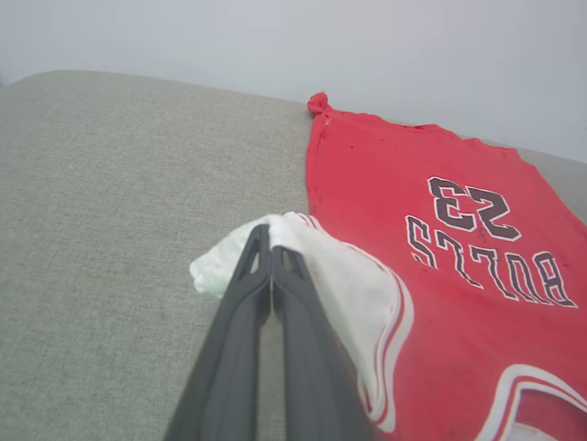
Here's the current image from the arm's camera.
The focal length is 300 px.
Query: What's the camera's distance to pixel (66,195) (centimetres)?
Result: 24.3 centimetres
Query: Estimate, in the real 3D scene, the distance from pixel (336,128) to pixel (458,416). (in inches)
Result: 13.1 inches
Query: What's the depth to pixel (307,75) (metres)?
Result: 0.612 metres
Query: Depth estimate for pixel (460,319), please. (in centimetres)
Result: 23.3 centimetres
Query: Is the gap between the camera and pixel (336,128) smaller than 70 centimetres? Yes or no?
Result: Yes
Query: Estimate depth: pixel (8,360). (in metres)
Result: 0.166 metres
